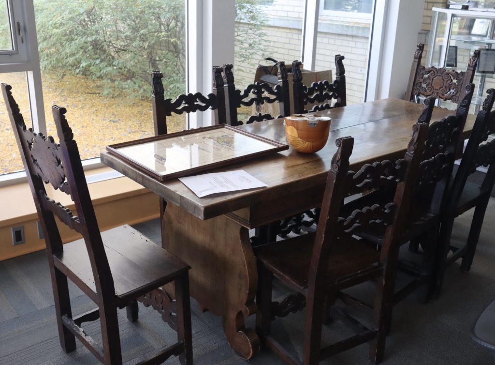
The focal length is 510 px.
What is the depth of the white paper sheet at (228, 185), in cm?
170.0
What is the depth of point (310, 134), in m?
1.97
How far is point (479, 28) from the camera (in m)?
4.03
